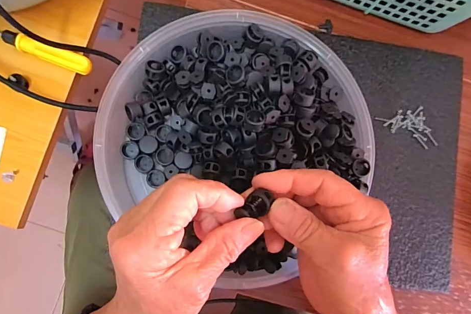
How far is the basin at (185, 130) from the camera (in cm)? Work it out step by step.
Endpoints: (92, 132), (374, 133)
Physical span ≈ 25.5 cm
Span in the image = √((374 − 92)² + (133 − 132)²) = 282 px
Focal length ≈ 320 px
Depth = focal length × physical span / span in the image = 320 × 25.5 / 282 = 28.9 cm
